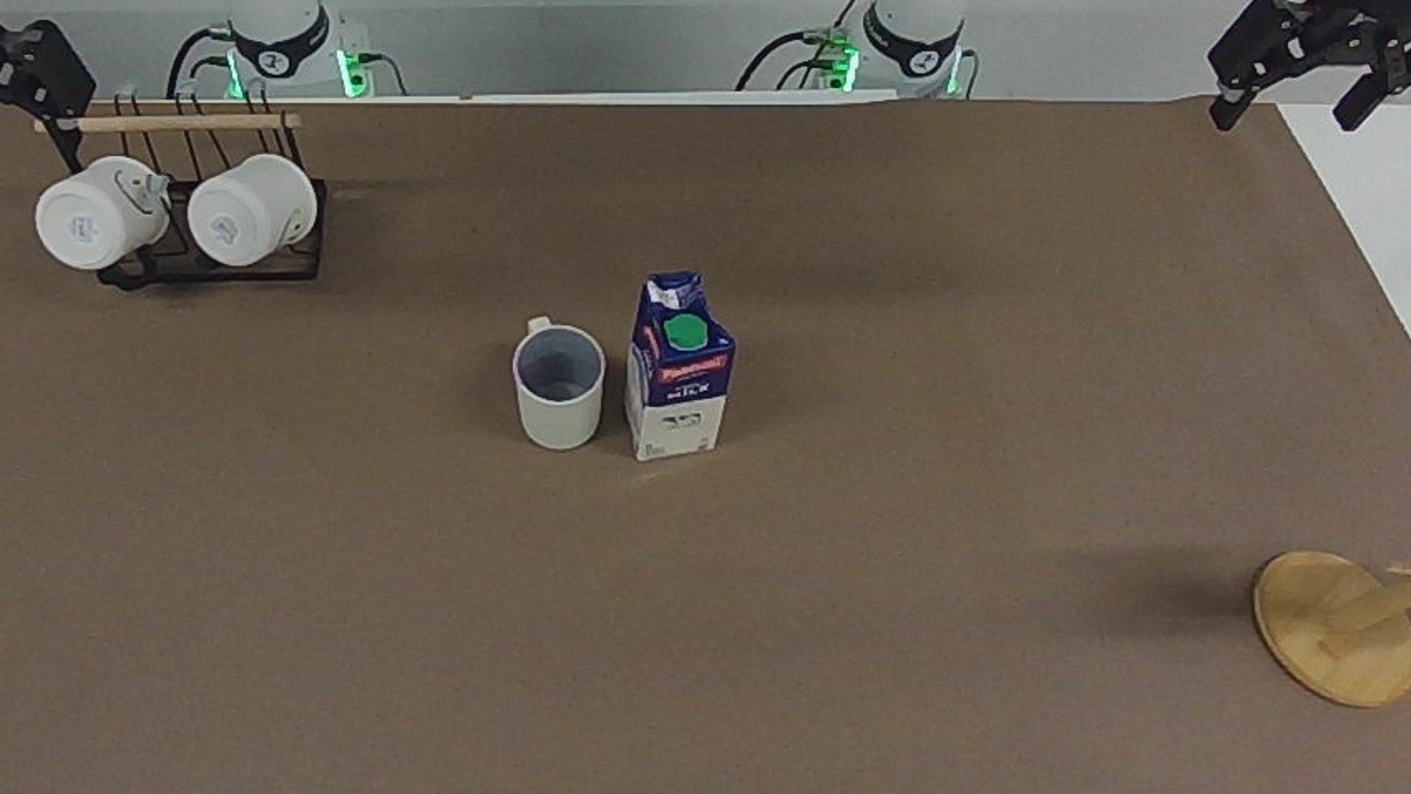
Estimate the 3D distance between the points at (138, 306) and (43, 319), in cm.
9.4
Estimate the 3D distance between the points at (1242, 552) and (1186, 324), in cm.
25.2
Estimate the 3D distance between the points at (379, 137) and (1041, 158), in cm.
78.3
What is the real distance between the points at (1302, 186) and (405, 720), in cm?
114.5
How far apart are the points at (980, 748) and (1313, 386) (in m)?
0.538
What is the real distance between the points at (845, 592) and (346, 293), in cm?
58.0
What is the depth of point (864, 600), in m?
0.893
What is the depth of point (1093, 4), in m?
1.939
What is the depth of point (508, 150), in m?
1.203
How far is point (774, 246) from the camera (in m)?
1.123
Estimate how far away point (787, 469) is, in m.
0.963
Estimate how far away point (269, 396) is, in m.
0.999
